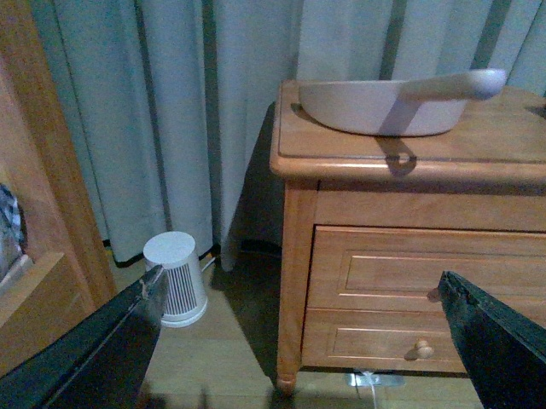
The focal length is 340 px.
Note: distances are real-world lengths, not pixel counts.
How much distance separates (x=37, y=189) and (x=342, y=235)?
0.337 metres

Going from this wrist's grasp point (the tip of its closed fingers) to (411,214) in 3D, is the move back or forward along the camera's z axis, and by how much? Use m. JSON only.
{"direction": "forward", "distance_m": 0.297}

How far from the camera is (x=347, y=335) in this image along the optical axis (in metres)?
0.527

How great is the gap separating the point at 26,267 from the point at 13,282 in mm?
23

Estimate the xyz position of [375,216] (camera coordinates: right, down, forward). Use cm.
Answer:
(12.2, 0.9, 40.2)

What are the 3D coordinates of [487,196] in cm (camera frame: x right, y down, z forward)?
(24.3, -1.4, 38.1)

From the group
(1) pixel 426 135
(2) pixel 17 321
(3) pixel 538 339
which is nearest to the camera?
(3) pixel 538 339

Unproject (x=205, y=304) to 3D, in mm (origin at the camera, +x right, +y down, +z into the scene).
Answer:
(-160, 228, 809)

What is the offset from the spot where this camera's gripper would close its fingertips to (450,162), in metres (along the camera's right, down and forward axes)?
(0.178, -0.070, 0.252)

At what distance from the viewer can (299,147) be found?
38.2cm

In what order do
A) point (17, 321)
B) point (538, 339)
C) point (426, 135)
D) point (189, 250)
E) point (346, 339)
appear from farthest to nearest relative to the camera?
point (189, 250)
point (346, 339)
point (426, 135)
point (17, 321)
point (538, 339)

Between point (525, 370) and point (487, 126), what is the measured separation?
47.5 centimetres

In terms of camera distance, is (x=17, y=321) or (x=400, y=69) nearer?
(x=17, y=321)

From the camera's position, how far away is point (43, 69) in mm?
328

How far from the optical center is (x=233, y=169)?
74.7 cm

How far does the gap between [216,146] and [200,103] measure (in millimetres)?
102

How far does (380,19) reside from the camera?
1.959 ft

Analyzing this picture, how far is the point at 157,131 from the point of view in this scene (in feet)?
2.493

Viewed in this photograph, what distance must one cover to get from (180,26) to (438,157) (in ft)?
1.665

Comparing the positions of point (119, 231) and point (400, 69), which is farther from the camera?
point (119, 231)

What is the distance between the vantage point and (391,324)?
50.9 centimetres

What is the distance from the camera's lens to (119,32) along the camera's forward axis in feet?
2.114

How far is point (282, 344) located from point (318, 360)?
0.247 ft

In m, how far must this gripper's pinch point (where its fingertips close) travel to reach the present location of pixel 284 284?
0.377

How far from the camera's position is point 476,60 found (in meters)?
0.647

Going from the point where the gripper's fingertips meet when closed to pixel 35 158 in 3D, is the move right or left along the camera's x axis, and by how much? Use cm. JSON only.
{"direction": "left", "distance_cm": 23.7}

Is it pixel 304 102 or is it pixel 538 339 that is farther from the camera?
pixel 304 102
